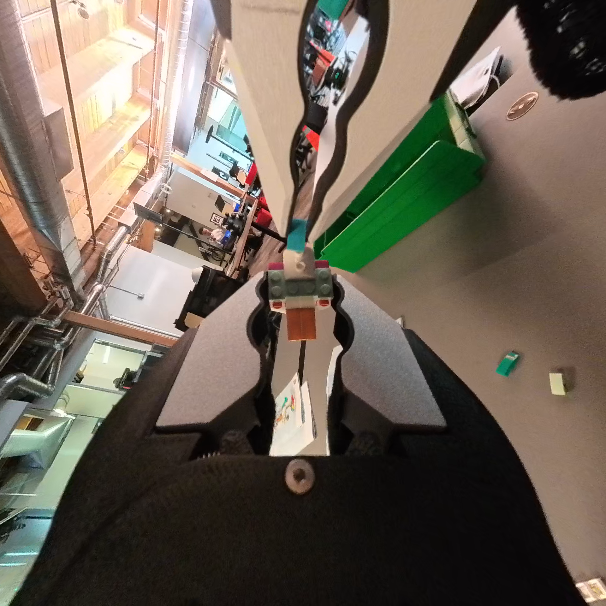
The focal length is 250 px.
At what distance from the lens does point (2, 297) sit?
11.742ft

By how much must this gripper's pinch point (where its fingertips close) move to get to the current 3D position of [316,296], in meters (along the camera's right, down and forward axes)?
(0.006, 0.012, -0.028)

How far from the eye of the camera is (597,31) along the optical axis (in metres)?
0.09

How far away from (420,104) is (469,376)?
0.28 meters

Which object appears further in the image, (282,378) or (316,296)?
(282,378)

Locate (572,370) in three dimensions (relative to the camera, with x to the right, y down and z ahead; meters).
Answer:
(0.220, 0.055, 0.208)

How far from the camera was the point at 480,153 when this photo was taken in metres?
0.32

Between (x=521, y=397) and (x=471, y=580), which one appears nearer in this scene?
(x=471, y=580)

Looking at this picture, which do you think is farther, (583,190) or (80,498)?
(583,190)

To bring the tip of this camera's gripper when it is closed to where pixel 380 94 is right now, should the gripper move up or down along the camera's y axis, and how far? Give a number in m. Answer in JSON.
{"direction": "up", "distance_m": 0.047}

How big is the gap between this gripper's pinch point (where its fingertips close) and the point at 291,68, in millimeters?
95

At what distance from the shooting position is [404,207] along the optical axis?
38.5cm

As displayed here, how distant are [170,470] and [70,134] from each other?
529.2 centimetres

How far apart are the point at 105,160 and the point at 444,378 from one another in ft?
19.95

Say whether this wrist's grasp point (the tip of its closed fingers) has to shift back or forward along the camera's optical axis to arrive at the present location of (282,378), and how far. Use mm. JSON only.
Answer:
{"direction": "forward", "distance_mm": 514}

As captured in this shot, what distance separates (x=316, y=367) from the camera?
0.55 metres

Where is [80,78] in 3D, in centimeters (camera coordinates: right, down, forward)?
(-290.3, -292.8, 331.0)

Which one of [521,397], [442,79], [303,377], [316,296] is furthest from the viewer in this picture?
[303,377]

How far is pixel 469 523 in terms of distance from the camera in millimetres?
44

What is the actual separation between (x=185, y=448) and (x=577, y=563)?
0.28m

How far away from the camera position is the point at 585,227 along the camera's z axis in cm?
23.3

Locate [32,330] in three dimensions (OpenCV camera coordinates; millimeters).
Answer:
(-4417, 447, 4159)

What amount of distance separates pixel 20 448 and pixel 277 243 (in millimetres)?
5660

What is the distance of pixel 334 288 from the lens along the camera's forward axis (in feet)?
0.41

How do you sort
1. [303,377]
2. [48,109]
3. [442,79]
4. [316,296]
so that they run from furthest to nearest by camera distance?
[48,109] → [303,377] → [316,296] → [442,79]

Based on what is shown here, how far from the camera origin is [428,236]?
39.9 centimetres

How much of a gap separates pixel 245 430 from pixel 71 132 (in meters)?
5.25
